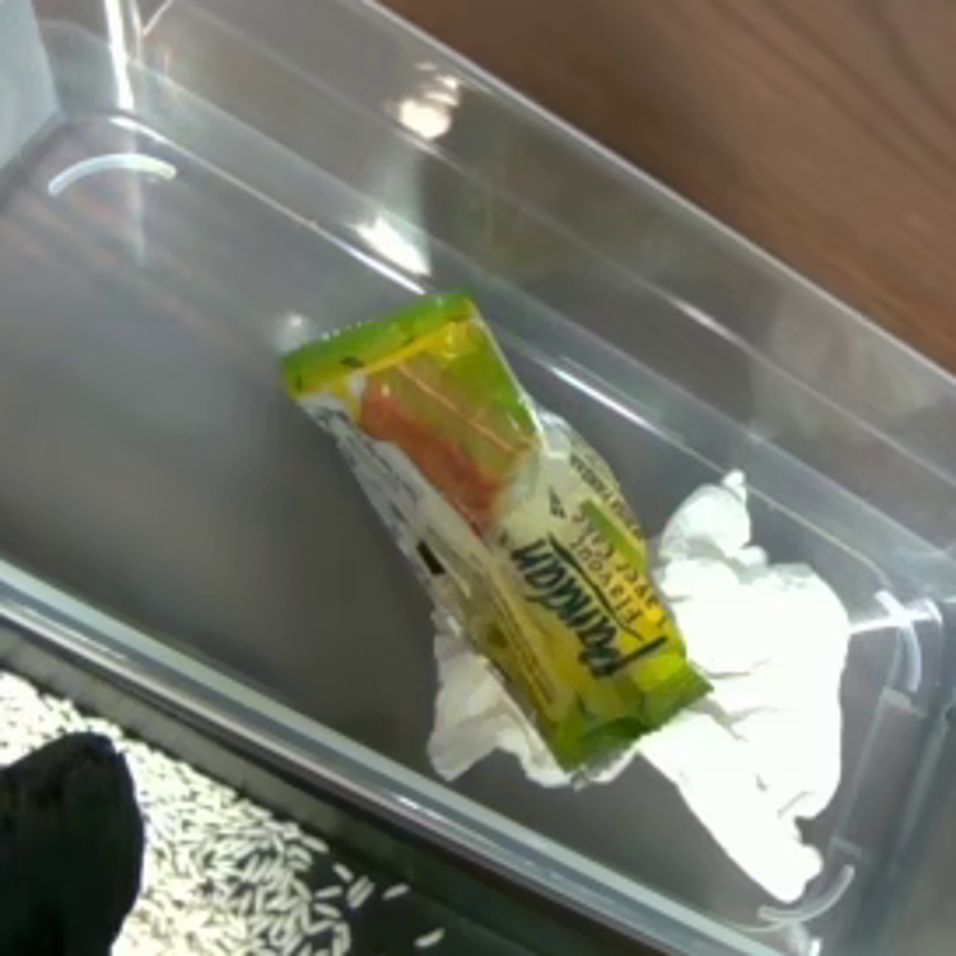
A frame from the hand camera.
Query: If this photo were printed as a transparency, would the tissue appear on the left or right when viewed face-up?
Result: Right.
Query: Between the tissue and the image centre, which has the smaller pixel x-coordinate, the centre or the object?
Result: The centre.
